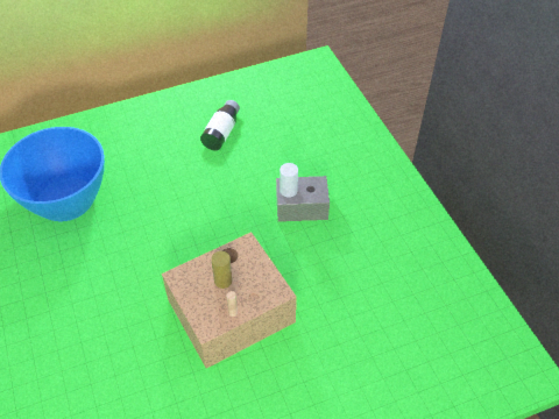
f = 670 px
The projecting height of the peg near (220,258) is 2.2 inches.
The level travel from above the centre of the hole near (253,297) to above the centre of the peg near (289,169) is 8.9 inches.
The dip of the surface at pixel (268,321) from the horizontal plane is 90°.
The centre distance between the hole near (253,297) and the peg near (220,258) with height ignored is 2.1 inches.
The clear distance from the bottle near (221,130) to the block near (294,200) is 5.5 inches.
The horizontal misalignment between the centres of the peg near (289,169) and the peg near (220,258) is 8.5 inches.
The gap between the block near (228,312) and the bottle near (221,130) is 9.5 inches.
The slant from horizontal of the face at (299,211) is 90°.
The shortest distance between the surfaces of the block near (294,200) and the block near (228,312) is 3.4 inches.
